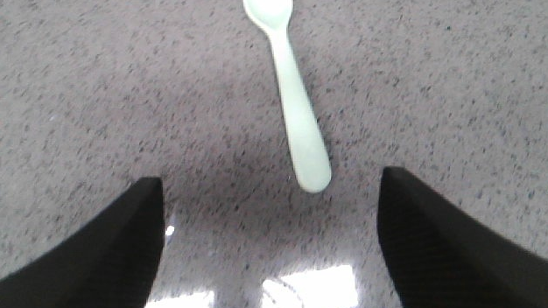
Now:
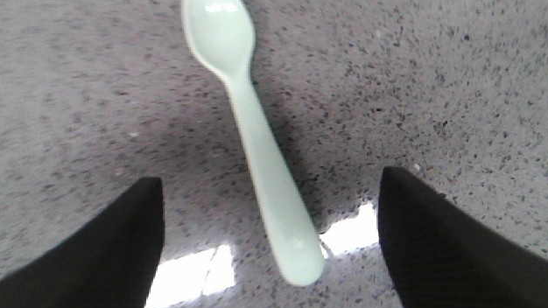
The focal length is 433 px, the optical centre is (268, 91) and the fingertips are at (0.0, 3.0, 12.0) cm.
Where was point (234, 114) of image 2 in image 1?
[273, 57]
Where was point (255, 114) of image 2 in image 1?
[288, 58]
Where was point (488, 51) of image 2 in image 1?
[464, 39]
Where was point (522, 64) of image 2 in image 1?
[489, 52]
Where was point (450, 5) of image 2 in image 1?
[438, 4]
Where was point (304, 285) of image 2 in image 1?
[314, 191]
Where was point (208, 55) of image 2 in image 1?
[258, 13]
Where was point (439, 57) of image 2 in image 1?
[427, 39]
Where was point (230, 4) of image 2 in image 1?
out of view
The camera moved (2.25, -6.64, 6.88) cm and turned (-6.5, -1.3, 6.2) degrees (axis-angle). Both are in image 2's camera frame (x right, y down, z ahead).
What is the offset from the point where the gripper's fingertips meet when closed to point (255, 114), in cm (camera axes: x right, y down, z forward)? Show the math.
Match in image 1: (288, 58)
Lens distortion: small
With the camera's turn undone = (288, 58) rotated by (6.5, 1.3, -6.2) degrees = (292, 5)
Shift in y = 5 - 114 = -109 px
Pixels from centre = 5 - 91 = -86 px
Depth = (focal length * move down - pixels from centre * move ahead) / shift = (433 * (-6.64) - (-86) * 6.88) / (-109) = (-2875.12 - (-591.68)) / (-109) = -2283.44 / (-109) = 20.9 cm
Right of the camera = (x - centre x) * depth / focal length = (255 - 268) * 20.9 / 433 = -0.6 cm
Down from the camera = (y - centre y) * depth / focal length = (114 - 91) * 20.9 / 433 = 1.1 cm
From the fingertips = (right, down, depth) - fingertips = (-0.6, 1.1, 20.9) - (0.0, 3.0, 12.0) = (-0.6, -1.9, 8.9) cm
Between the fingers? no
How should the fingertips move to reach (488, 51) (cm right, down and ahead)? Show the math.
Match in image 1: (464, 39)
Lens distortion: small
With the camera's turn undone = (464, 39) rotated by (6.5, 1.3, -6.2) degrees = (471, -35)
Shift in y = -35 - 51 = -86 px
Pixels from centre = -35 - 91 = -126 px
Depth = (focal length * move down - pixels from centre * move ahead) / shift = (433 * (-6.64) - (-126) * 6.88) / (-86) = (-2875.12 - (-866.88)) / (-86) = -2008.24 / (-86) = 23.4 cm
Right of the camera ~ 11.7 cm
Down from the camera ~ -2.2 cm
From the fingertips = (right, down, depth) - fingertips = (11.7, -2.2, 23.4) - (0.0, 3.0, 12.0) = (11.7, -5.2, 11.4) cm
Between the fingers? no
